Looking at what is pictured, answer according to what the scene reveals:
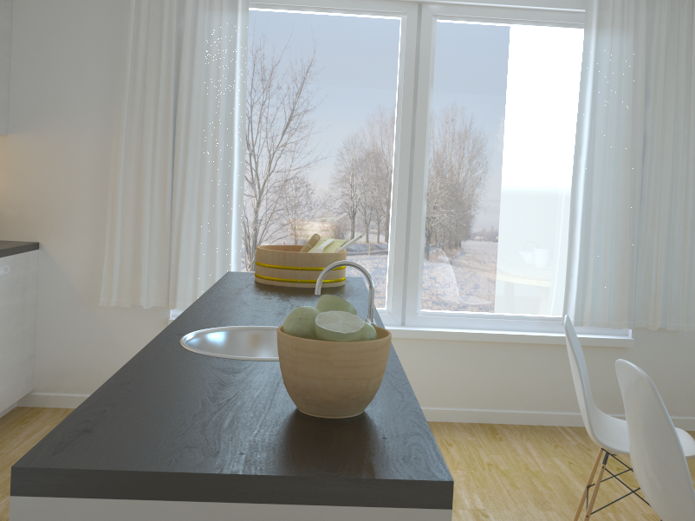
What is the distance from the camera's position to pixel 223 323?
2.17 metres

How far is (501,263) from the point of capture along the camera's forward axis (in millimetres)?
4615

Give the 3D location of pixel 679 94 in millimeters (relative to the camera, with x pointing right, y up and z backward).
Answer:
(1944, 972, -4407)

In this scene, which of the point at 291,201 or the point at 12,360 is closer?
the point at 12,360

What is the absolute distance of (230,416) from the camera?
1.32 metres

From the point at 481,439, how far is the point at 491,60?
2.19 m

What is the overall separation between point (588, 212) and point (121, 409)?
365 centimetres

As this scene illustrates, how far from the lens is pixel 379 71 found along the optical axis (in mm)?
4484

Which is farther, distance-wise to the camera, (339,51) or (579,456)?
(339,51)

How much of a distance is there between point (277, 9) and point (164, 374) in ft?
10.8

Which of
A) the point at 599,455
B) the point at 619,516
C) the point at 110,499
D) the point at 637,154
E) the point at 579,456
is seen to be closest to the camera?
the point at 110,499

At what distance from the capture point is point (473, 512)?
10.9 feet

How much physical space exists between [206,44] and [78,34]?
2.42 ft

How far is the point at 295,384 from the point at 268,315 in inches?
40.1

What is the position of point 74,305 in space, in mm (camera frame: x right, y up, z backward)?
(-1567, -257, -4460)

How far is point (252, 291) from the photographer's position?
9.32ft

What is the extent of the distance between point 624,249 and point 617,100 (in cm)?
86

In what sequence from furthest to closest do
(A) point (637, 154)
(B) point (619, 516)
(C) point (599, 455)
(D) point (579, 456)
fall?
(A) point (637, 154), (D) point (579, 456), (B) point (619, 516), (C) point (599, 455)

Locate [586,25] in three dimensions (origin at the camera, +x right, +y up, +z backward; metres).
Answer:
(1.40, 1.37, -4.39)

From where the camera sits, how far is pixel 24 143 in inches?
172

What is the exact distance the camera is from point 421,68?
446 cm

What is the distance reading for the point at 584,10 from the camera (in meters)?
4.42
